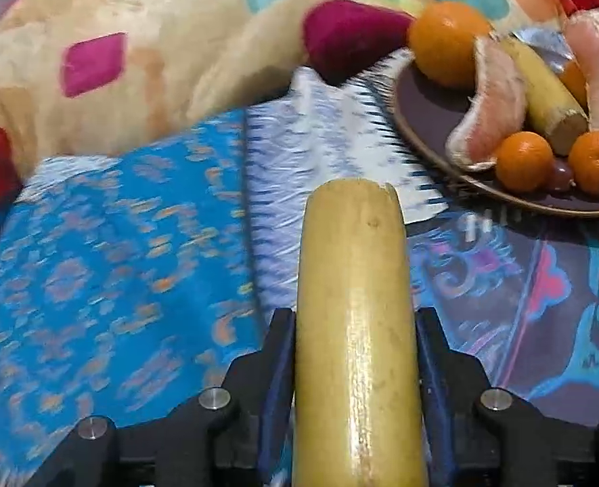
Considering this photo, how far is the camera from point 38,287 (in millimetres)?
228

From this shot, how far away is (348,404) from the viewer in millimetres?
88

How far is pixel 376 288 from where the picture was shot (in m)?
0.11

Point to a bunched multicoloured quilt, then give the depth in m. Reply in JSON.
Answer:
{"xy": [194, 9], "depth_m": 0.450}

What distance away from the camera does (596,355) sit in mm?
151

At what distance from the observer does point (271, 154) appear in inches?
10.12

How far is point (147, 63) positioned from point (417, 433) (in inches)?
18.38

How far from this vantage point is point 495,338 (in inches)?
6.62

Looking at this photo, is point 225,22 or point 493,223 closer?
point 493,223

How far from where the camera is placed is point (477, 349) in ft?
0.55

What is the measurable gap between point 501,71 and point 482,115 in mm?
45

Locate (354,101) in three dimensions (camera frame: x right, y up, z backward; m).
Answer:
(0.037, 0.098, -0.277)

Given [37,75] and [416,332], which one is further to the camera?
[37,75]

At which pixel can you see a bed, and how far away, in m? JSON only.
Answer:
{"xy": [593, 294], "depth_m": 0.168}

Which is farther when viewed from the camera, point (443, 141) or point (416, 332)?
point (443, 141)

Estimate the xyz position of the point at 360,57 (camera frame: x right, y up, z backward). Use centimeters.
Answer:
(6.0, 19.4, -40.0)

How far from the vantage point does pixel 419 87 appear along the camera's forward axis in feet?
0.87

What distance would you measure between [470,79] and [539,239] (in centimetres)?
12.3

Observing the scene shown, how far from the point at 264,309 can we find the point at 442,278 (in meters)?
0.09
